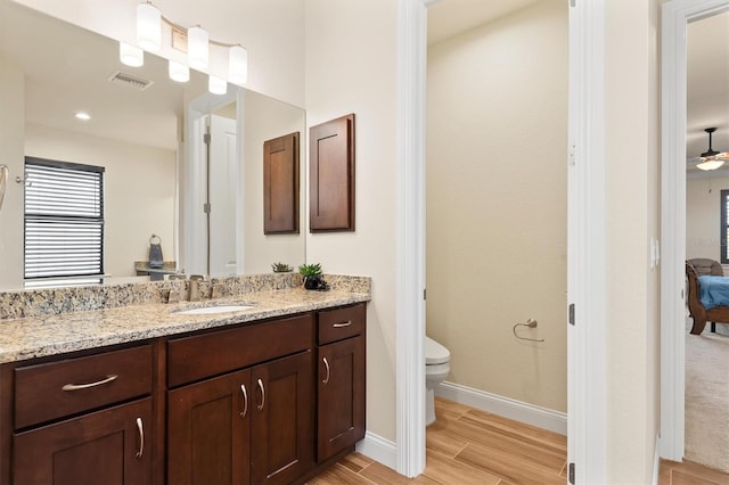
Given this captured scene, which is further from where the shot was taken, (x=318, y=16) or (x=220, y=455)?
(x=318, y=16)

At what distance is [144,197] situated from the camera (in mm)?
1809

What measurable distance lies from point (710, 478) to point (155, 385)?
2671mm

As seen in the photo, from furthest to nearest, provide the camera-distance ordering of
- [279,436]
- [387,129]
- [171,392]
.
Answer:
[387,129], [279,436], [171,392]

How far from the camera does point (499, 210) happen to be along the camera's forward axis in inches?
105

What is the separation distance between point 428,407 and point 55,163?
2414 millimetres

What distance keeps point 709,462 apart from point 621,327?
4.80ft

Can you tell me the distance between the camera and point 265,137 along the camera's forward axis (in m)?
2.34

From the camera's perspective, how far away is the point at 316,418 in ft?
6.05

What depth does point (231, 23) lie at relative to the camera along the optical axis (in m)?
2.09

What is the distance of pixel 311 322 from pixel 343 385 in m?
0.43

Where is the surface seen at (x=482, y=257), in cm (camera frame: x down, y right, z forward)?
(11, 86, 275)

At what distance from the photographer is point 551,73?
2.41 metres

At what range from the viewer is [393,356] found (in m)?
2.03

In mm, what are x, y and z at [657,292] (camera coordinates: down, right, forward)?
(270, 1599, 2051)

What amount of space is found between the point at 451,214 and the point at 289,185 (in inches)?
49.8

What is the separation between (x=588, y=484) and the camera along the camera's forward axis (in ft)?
4.75

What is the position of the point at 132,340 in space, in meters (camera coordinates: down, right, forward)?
(0.32, -0.76, 1.23)

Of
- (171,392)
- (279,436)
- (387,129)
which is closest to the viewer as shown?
(171,392)

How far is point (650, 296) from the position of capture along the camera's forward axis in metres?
1.55

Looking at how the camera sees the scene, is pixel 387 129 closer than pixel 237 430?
No

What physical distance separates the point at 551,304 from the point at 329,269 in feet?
4.75

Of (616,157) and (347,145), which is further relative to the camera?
(347,145)
